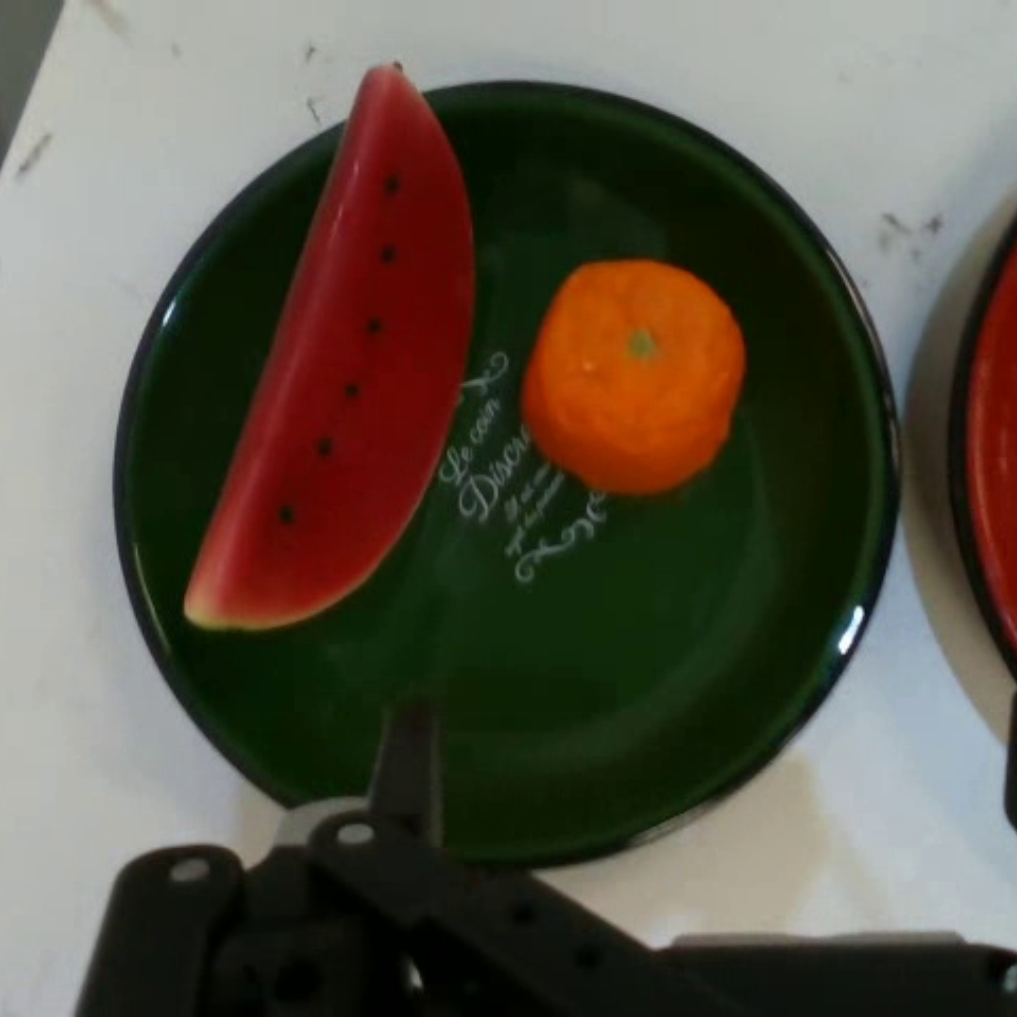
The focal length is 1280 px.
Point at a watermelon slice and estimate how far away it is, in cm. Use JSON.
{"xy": [346, 361], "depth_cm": 33.8}
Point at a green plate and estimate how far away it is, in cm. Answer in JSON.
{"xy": [691, 634], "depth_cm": 36.9}
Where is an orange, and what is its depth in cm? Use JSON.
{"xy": [632, 378], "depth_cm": 33.5}
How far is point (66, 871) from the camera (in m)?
0.39
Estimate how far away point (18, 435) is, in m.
0.42
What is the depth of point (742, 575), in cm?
36.9
